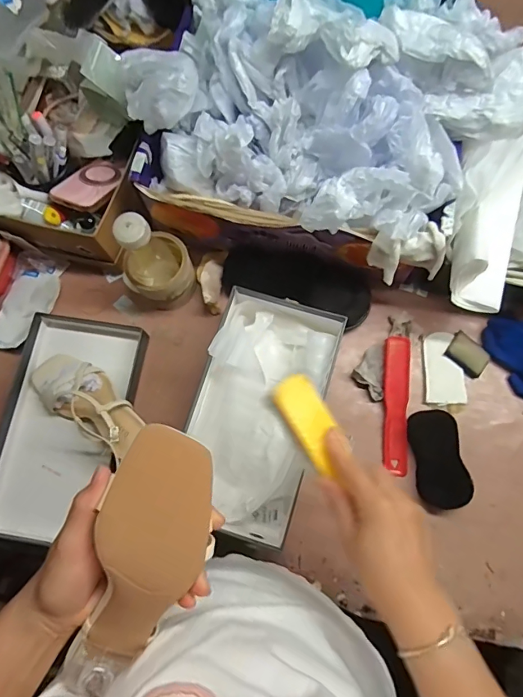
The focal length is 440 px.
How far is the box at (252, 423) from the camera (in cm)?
57.6
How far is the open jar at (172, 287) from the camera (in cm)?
63.4
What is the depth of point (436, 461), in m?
0.57
